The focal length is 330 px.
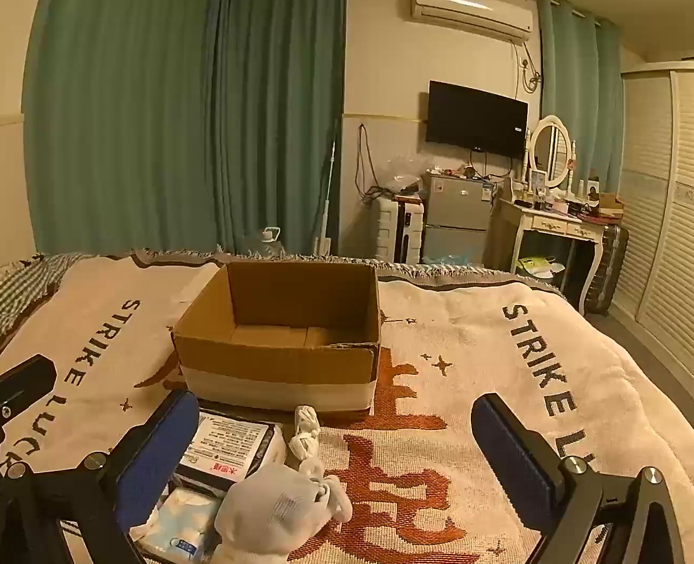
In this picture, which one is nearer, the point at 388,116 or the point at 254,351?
the point at 254,351

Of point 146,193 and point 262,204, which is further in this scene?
point 262,204

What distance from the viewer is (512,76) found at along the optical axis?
176.9 cm

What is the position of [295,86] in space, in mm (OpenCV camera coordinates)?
(-336, -1329, 1929)

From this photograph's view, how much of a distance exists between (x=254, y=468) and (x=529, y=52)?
8.998 feet

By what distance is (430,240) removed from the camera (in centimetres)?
186.9

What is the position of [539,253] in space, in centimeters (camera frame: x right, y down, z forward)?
(137.8, -21.9, 205.6)

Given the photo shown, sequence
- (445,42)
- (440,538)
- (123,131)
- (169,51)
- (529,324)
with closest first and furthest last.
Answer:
1. (440,538)
2. (529,324)
3. (123,131)
4. (169,51)
5. (445,42)

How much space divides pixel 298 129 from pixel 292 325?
1926 mm

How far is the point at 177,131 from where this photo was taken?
155.7cm

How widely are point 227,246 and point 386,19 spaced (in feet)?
6.615

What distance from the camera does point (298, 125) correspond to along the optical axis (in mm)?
2045

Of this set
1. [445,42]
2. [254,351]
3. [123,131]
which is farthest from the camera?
[445,42]

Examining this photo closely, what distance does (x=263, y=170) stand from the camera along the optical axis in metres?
2.154

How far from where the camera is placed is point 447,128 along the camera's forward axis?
1.915 m

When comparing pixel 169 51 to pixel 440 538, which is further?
pixel 169 51

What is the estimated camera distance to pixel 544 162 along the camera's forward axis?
192.3cm

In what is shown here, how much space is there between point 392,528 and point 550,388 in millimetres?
279

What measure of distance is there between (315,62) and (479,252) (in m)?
1.654

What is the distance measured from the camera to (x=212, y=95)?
1.860m

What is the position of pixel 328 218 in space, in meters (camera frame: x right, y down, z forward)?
(-0.125, -0.438, 2.244)

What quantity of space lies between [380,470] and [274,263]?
30.4cm

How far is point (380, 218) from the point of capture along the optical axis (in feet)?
5.991
